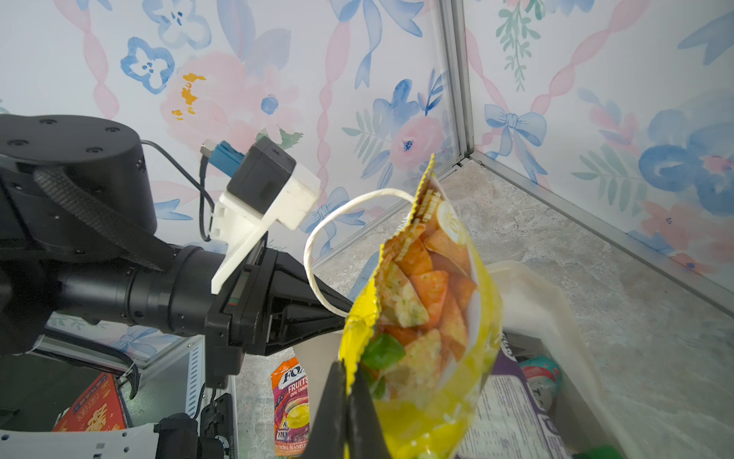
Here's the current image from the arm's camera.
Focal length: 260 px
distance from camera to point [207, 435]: 0.490 m
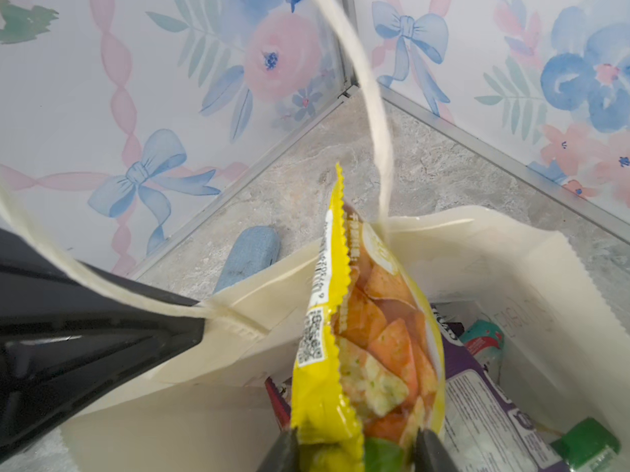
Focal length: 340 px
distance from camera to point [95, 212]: 0.505 m
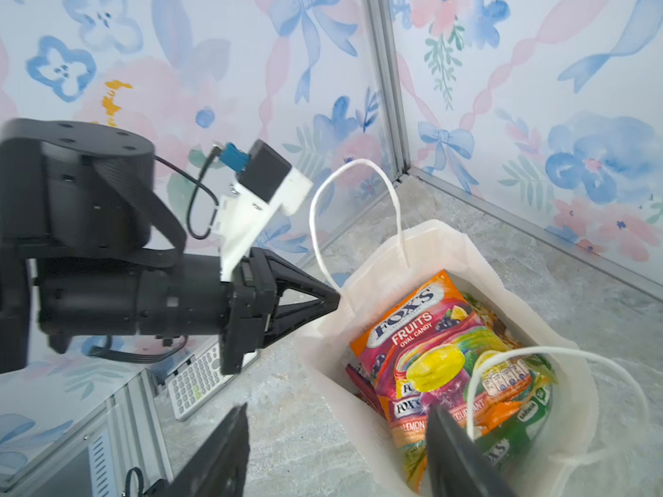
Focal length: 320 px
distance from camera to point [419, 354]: 0.292 m
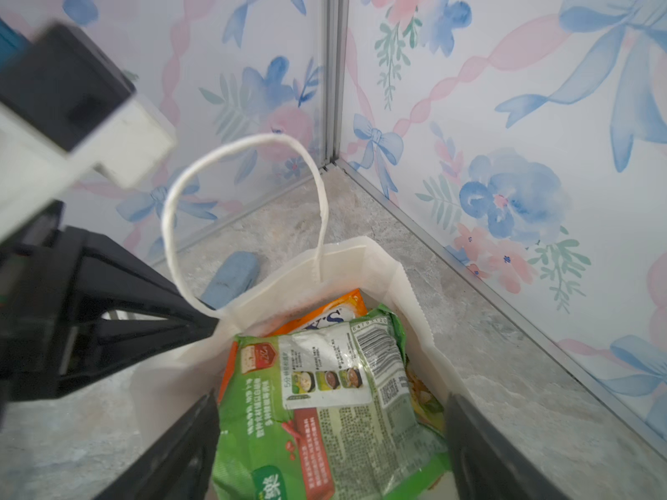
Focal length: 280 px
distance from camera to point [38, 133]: 0.093 m
